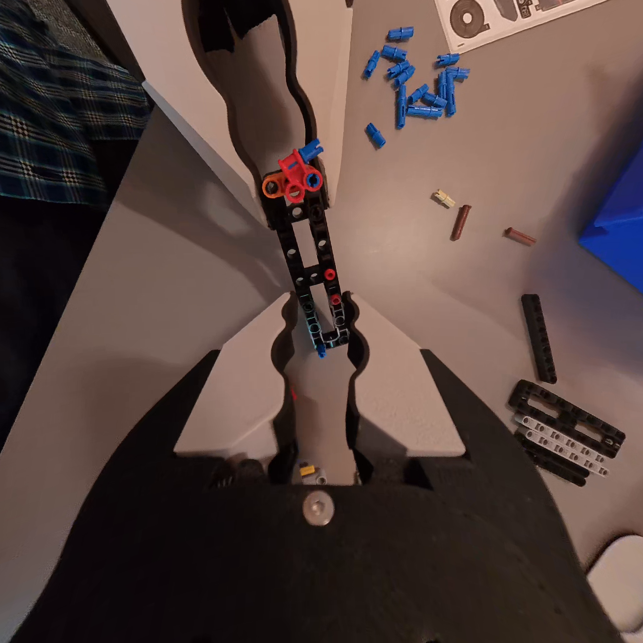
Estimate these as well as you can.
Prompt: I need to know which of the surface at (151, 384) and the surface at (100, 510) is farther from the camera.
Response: The surface at (151, 384).

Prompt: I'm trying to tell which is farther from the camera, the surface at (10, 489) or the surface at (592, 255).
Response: The surface at (592, 255).

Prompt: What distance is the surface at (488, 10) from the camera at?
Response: 7.1 inches.

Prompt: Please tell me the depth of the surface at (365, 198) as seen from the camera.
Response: 7.2 inches.

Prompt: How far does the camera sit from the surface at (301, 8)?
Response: 3.4 inches.

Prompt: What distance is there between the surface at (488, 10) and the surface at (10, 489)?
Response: 17.2 inches.

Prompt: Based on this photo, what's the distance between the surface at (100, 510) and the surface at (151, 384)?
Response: 5.5 inches.

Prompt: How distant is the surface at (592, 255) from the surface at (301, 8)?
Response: 10.0 inches.

